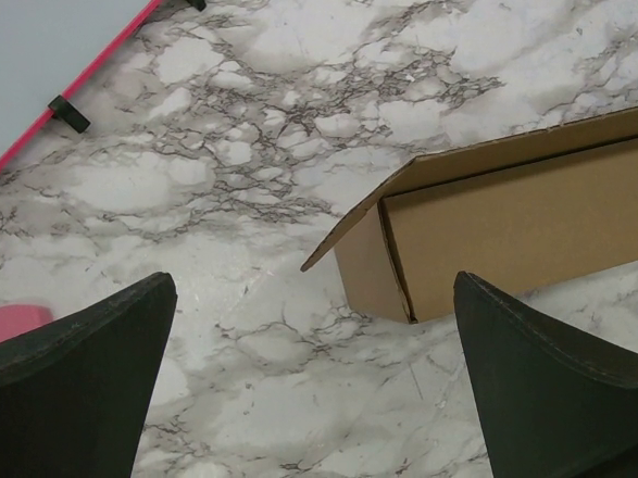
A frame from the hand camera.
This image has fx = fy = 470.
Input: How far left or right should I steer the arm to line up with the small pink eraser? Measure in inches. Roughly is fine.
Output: 9 in left.
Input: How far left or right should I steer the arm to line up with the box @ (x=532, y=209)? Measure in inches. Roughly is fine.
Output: 4 in right.
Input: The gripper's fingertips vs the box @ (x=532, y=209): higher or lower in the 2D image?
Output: Lower.
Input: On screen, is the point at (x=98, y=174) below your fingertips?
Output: No.
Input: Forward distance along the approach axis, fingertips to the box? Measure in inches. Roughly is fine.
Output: Approximately 3 in.
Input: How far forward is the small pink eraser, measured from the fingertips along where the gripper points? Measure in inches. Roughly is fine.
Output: Approximately 3 in.
